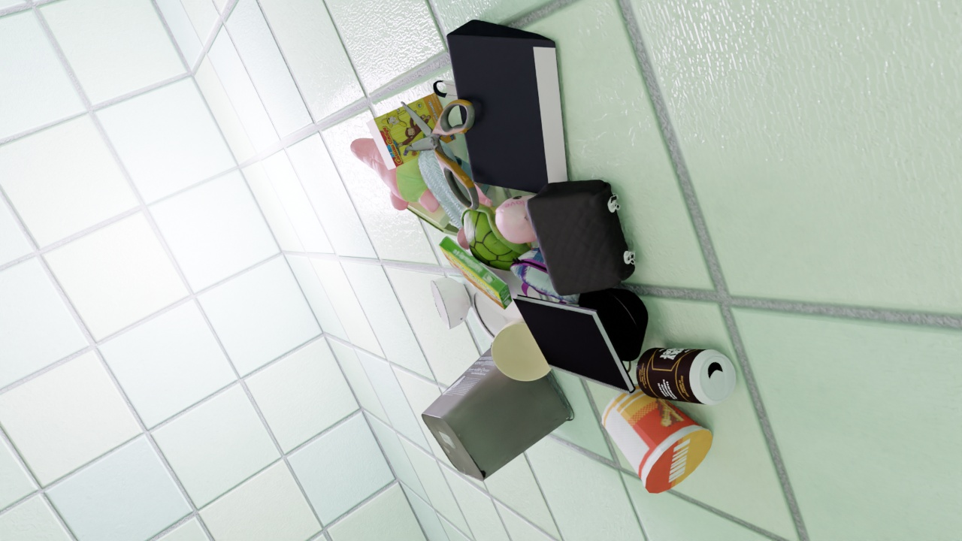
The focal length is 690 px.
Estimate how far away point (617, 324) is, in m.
0.975
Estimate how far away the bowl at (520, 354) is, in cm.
127.8
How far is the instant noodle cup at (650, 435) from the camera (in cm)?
103.4
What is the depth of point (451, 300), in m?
1.458
